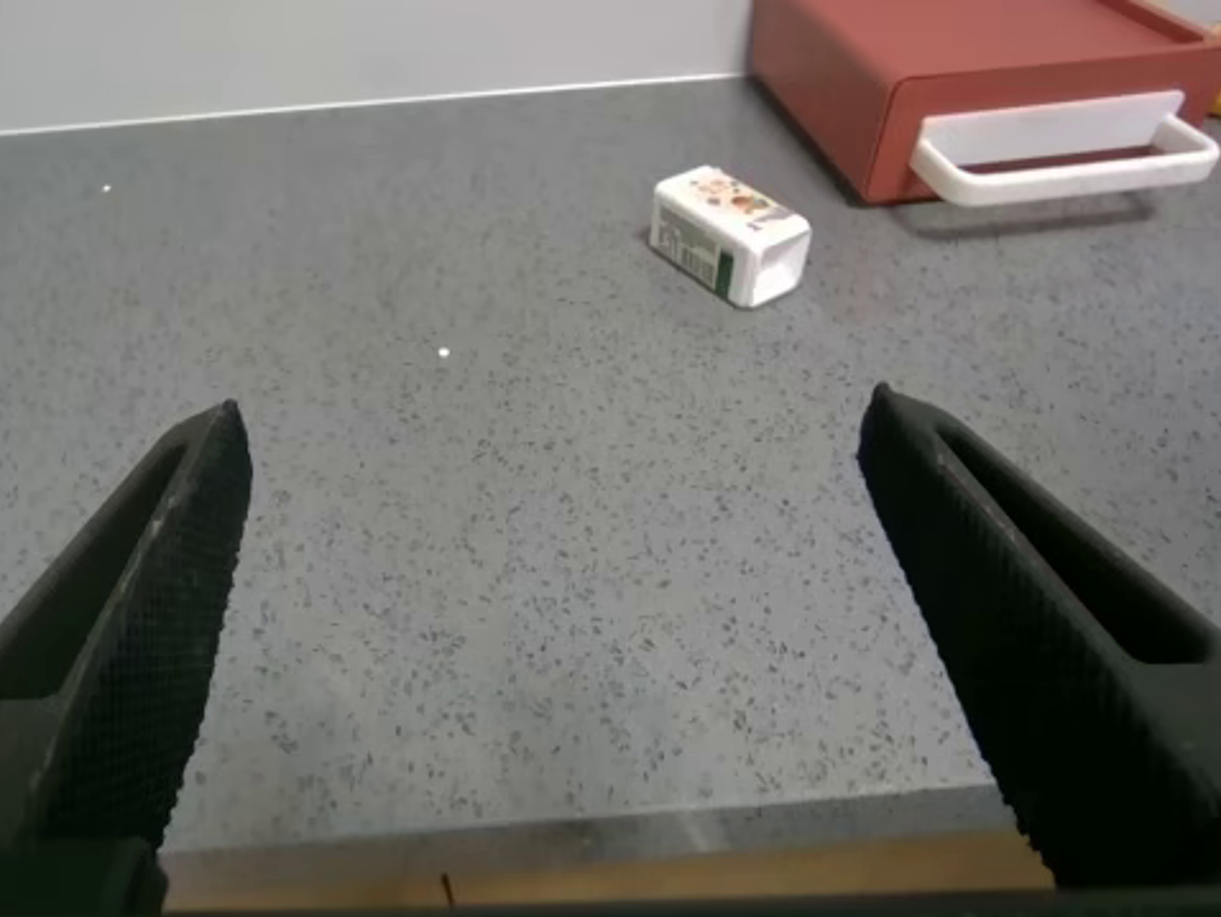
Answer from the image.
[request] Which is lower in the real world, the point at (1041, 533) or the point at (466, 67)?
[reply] The point at (466, 67).
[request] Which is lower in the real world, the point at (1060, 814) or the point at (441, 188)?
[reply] The point at (441, 188).
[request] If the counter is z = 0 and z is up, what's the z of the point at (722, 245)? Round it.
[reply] Roughly 3 cm.
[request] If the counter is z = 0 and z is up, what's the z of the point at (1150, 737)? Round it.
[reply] Roughly 19 cm.
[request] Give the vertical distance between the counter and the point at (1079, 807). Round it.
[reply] Roughly 18 cm.
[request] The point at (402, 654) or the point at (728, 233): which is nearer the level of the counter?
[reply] The point at (402, 654).
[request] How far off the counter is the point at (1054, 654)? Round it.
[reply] Roughly 19 cm.
